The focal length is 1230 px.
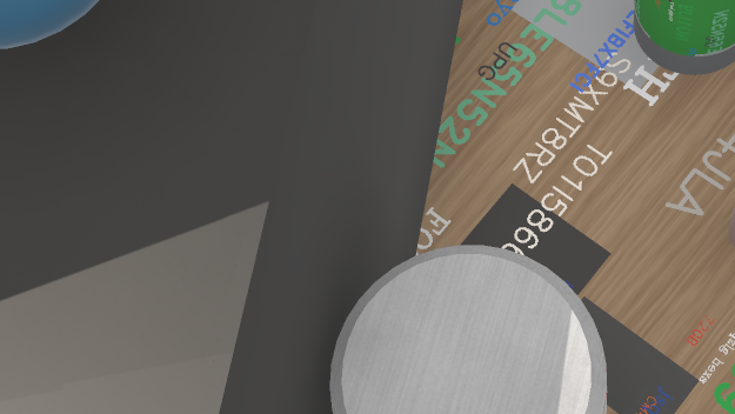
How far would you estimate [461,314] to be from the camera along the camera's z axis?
33.0cm

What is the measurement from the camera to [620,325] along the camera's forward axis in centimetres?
43.3

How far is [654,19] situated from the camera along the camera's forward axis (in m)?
0.440

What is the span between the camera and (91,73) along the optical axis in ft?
0.973

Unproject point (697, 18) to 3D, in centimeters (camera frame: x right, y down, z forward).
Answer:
(11.5, -6.6, 42.4)

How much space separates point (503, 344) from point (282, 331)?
0.205 feet

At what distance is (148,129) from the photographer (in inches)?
11.34

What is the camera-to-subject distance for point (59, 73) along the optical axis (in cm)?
29.8

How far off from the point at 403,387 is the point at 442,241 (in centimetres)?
13.6

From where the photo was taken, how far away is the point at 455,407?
321 millimetres

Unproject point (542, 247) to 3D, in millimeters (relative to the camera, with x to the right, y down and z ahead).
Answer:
(64, 15, 449)

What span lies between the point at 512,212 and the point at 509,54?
66 millimetres

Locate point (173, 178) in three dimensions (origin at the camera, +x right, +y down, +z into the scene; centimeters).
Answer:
(-4.4, -0.7, 28.2)

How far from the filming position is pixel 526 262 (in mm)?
334

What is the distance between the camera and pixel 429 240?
1.500 ft
